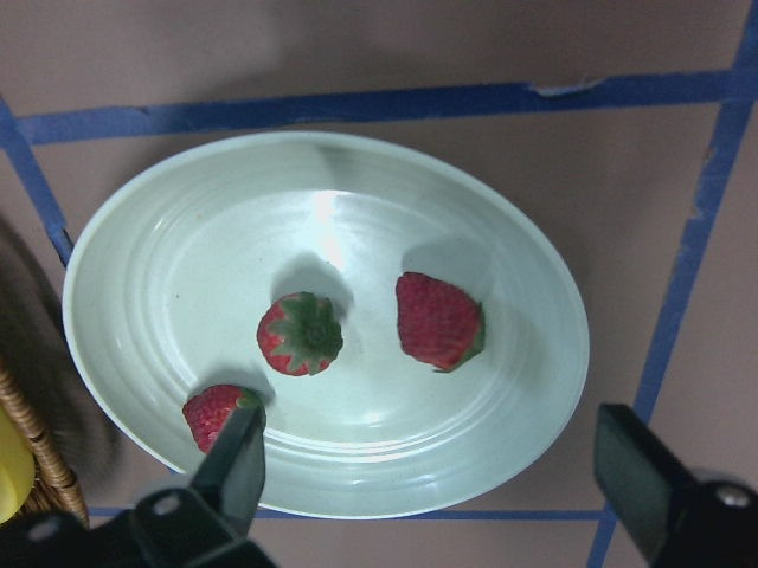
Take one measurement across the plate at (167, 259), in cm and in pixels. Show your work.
True size ≈ 18.8 cm
Opposite edges: (66, 282), (588, 369)
Size in pixels = √((588 - 66)² + (369 - 282)²) = 529 px
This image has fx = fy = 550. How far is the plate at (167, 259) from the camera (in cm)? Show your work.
Distance from the camera = focal length · true size / size in pixels = 550 · 18.8 / 529 = 19.5 cm
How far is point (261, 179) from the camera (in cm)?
17.8
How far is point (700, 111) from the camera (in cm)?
17.0
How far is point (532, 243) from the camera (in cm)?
17.6
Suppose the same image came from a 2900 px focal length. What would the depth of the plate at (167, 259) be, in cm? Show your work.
Distance from the camera = focal length · true size / size in pixels = 2900 · 18.8 / 529 = 103.1 cm
